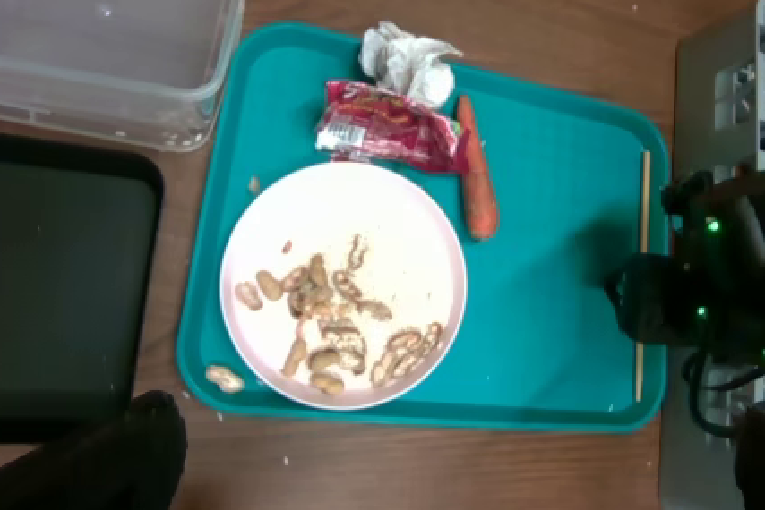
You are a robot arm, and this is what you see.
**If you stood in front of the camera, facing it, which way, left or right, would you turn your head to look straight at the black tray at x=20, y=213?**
right

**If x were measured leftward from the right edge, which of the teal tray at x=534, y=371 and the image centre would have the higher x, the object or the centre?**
the centre

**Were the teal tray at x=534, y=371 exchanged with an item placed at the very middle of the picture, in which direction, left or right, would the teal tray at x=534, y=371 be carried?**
left

